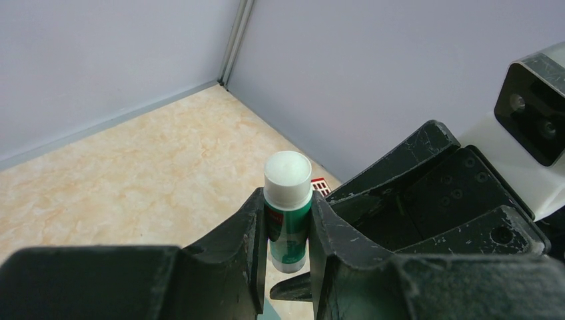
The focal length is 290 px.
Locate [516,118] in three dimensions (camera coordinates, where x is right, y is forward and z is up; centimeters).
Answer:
(11.3, 14.0, 2.1)

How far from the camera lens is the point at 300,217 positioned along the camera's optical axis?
0.387 feet

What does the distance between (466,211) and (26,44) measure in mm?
597

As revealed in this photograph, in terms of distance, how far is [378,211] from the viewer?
0.622 ft

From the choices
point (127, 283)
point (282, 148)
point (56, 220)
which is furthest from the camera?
point (282, 148)

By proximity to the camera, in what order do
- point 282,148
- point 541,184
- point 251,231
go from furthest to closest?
point 282,148 > point 541,184 > point 251,231

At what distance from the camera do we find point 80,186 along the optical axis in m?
0.529

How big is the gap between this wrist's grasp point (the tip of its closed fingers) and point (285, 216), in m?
0.034

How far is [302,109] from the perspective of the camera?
855 mm

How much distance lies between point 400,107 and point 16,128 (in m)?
0.785

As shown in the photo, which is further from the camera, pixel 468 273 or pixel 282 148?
pixel 282 148

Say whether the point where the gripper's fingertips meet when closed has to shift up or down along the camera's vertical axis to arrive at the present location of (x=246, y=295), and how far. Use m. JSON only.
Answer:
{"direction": "down", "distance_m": 0.018}

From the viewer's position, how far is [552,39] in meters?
0.512

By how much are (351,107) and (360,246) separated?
728mm

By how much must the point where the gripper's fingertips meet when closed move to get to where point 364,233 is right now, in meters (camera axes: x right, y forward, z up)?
(0.053, 0.047, -0.030)

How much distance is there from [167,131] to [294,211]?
657 millimetres

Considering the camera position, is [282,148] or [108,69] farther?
[282,148]

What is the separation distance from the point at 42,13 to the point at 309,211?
1.747 feet

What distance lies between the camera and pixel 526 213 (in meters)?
0.140

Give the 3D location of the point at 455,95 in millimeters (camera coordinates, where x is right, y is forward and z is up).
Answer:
(373, 634, 144)

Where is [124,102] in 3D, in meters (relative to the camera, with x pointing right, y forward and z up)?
(-0.377, 0.665, 0.134)

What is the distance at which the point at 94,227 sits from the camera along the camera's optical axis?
1.621 feet

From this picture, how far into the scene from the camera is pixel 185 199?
0.599m

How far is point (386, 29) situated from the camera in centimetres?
64.5

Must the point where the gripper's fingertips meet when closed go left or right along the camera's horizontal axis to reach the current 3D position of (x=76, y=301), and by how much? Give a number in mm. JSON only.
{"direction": "left", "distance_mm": 23}

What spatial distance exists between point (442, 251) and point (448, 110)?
616 mm

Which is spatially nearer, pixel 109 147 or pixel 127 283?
pixel 127 283
